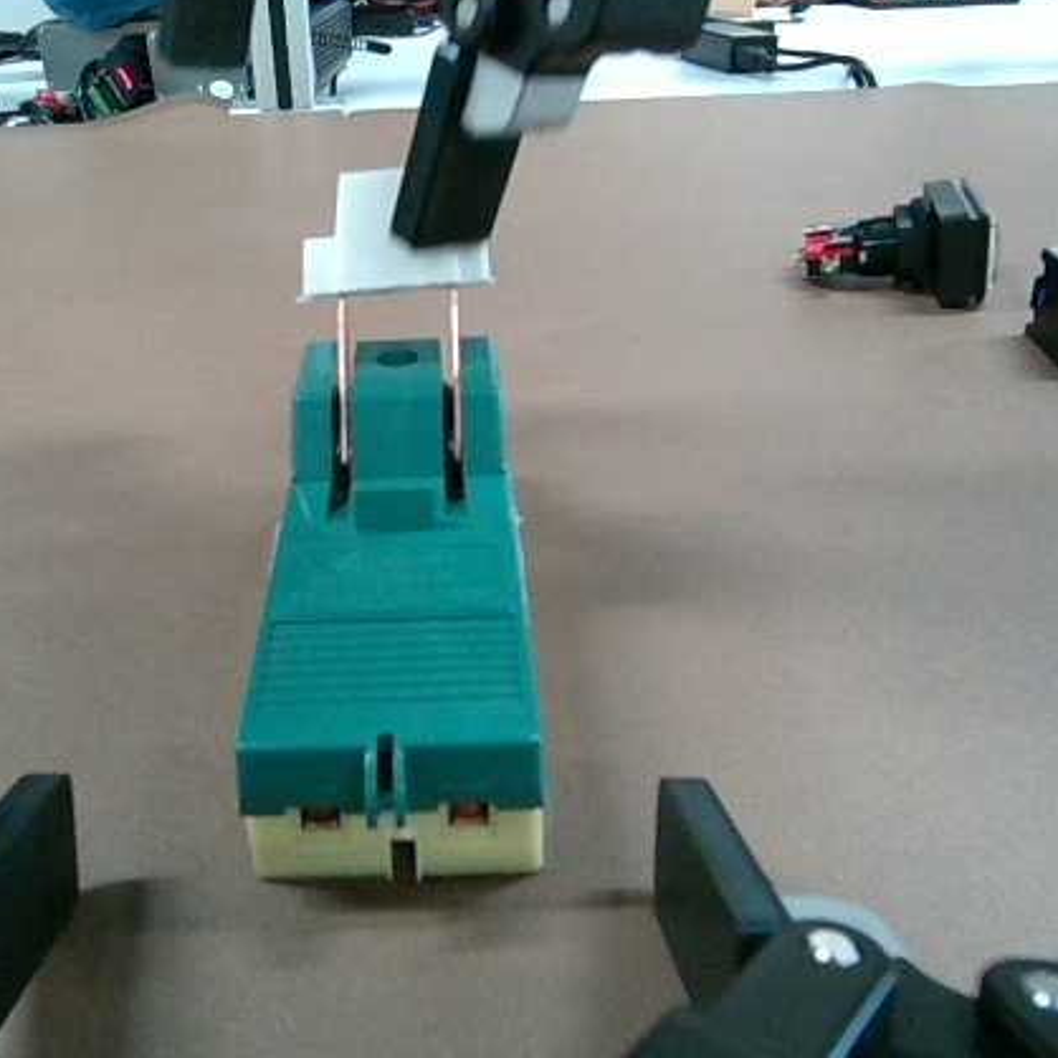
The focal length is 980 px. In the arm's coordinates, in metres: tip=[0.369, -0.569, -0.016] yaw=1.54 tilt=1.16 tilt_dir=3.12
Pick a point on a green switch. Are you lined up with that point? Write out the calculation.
Green switch: at (396, 654)
Where the gripper would land, going straight down: (364, 832)
Offset right in the image ≈ 0.007 m
Offset up in the image ≈ 0.002 m
Image right, in the arm's axes = (cos(yaw), sin(yaw)) = (cos(1.54), sin(1.54)) = (0.031, 1.000)
Image up, in the arm's axes = (-sin(yaw), cos(yaw)) = (-1.000, 0.031)
Move = offset right * image right + offset up * image up = 0.007 * (0.031, 1.000) + 0.002 * (-1.000, 0.031) = (-0.002, 0.007) m
New position = tip + move = (0.369, -0.569) + (-0.002, 0.007) = (0.367, -0.562) m
Length of the move = sqrt((-0.002)^2 + 0.007^2) = 0.007 m
Lined up (within 0.02 m)? 0.007 < 0.02, so yes
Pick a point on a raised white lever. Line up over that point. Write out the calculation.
Raised white lever: at (398, 246)
Where the gripper would land, going straight down: (364, 832)
Offset right in the image ≈ 0.008 m
Offset up in the image ≈ 0.081 m
Image right, in the arm's axes = (cos(yaw), sin(yaw)) = (cos(1.54), sin(1.54)) = (0.031, 1.000)
Image up, in the arm's axes = (-sin(yaw), cos(yaw)) = (-1.000, 0.031)
Move = offset right * image right + offset up * image up = 0.008 * (0.031, 1.000) + 0.081 * (-1.000, 0.031) = (-0.081, 0.011) m
New position = tip + move = (0.369, -0.569) + (-0.081, 0.011) = (0.288, -0.558) m
Length of the move = sqrt((-0.081)^2 + 0.011^2) = 0.082 m
Lined up already (within 0.02 m)? 0.082 >= 0.02, so no
